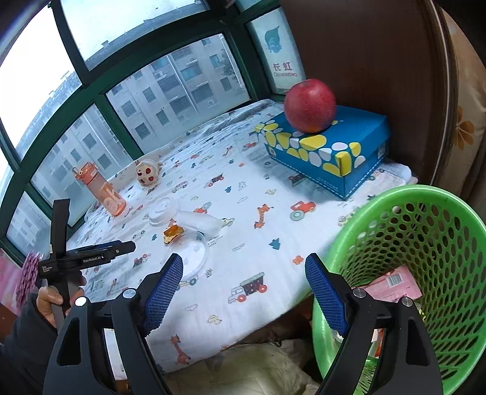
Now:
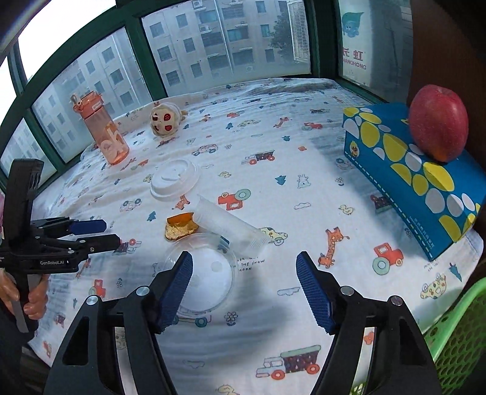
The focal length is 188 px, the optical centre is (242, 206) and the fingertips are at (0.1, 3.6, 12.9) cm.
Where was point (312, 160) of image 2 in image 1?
[247, 170]
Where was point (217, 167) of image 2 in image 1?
[189, 195]
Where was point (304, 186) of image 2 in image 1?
[243, 187]
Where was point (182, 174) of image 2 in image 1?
[167, 205]
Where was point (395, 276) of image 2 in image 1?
[310, 218]
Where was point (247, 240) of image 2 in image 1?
[212, 227]
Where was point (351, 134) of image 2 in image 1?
[264, 143]
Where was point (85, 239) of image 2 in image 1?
[111, 245]
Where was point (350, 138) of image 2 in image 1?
[266, 145]
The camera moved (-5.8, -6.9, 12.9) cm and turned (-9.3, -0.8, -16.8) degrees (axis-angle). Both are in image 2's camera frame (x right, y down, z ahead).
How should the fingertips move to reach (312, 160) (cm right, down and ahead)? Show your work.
Same point in image 1: (247, 170)
Lens distortion: too large to triangulate
Depth by eye: about 27.3 cm
Right of the camera: about 10.9 cm
Down from the camera: about -7.3 cm
Offset = (right, down, depth) - fingertips = (10.9, -7.3, 27.3) - (0.1, 3.6, 12.9) = (10.8, -10.9, 14.4) cm
Between the fingers? no
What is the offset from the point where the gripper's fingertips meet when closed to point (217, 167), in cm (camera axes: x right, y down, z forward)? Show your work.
Same point in image 1: (189, 195)
Lens distortion: small
With the camera's turn undone = (189, 195) rotated by (9.3, 0.8, 16.8) degrees = (200, 149)
Shift in y = 149 - 167 = -18 px
Pixels from centre = 149 - 206 = -57 px
Depth = (focal length * move down - pixels from centre * move ahead) / shift = (188 * (-6.9) - (-57) * 12.9) / (-18) = (-1297.2 - (-735.3)) / (-18) = -561.9 / (-18) = 31.2 cm
Right of the camera: about -4.3 cm
Down from the camera: about -6.7 cm
Offset = (right, down, depth) - fingertips = (-4.3, -6.7, 31.2) - (0.1, 3.6, 12.9) = (-4.4, -10.3, 18.3) cm
Between the fingers? no
